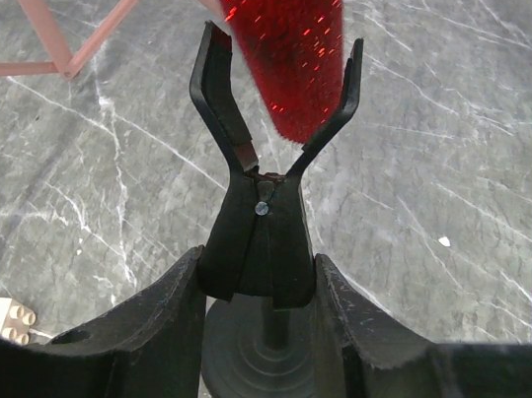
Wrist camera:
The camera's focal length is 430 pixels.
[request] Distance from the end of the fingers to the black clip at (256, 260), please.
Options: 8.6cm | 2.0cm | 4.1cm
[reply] 2.0cm
